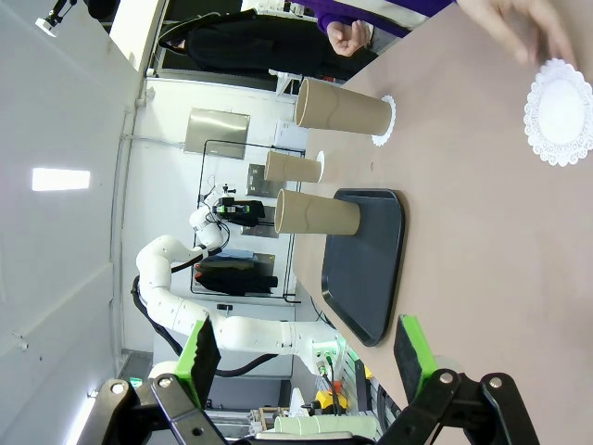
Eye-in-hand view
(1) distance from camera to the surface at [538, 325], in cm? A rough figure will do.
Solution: It's about 24 cm away.
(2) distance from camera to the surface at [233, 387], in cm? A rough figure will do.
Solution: It's about 450 cm away.
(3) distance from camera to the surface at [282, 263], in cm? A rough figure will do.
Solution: It's about 442 cm away.
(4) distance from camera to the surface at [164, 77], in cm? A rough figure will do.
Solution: It's about 388 cm away.
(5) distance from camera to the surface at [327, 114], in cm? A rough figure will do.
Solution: It's about 53 cm away.
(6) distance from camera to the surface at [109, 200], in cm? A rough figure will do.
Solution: It's about 344 cm away.
